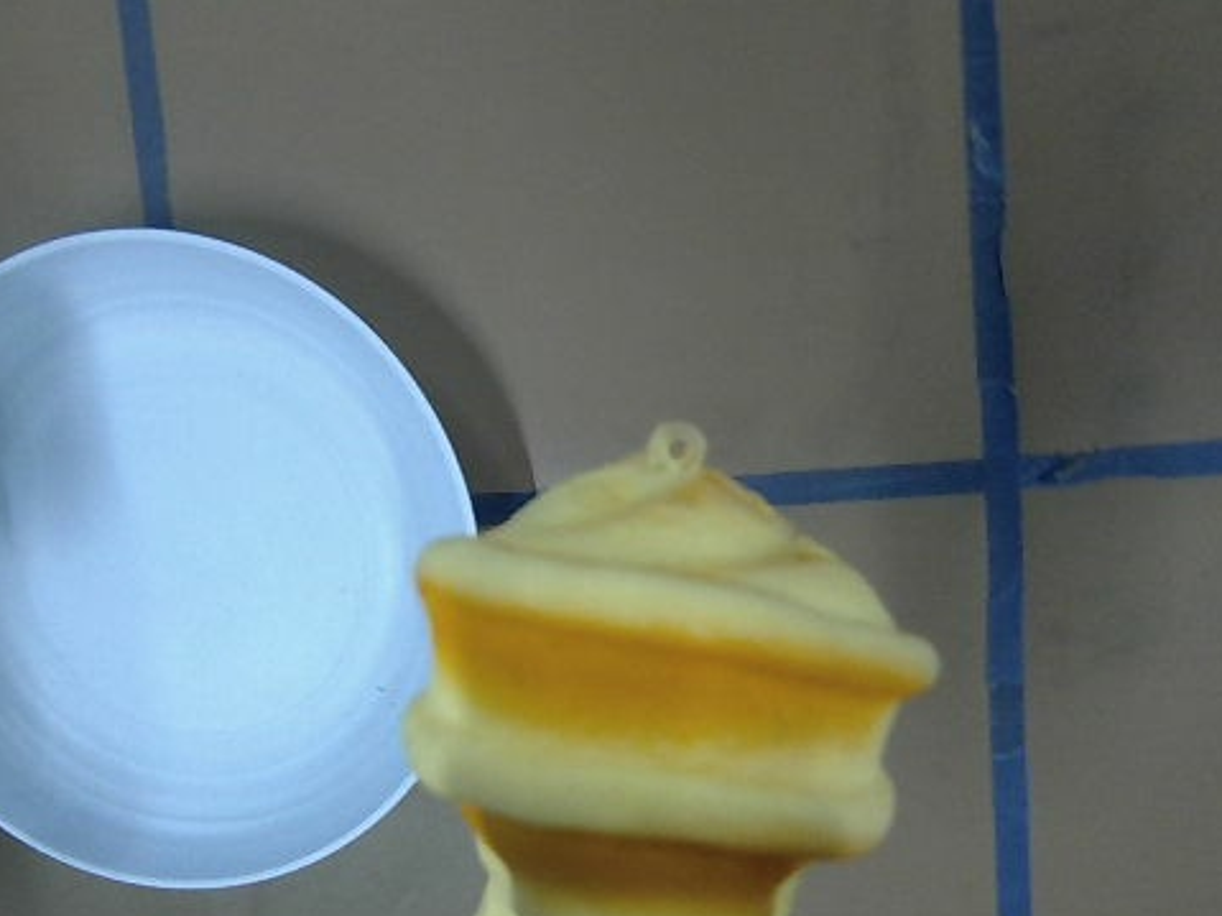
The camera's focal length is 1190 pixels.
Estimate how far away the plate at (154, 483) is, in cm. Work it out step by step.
Real size ~ 19.8 cm
Edges: (76, 867), (221, 243)
Size in the image = sqrt((221 - 76)**2 + (867 - 243)**2) = 641 px
Distance = focal length * real size / size in the image = 1190 * 19.8 / 641 = 36.8 cm
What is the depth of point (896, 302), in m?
0.340
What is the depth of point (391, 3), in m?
0.346
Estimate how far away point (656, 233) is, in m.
0.346
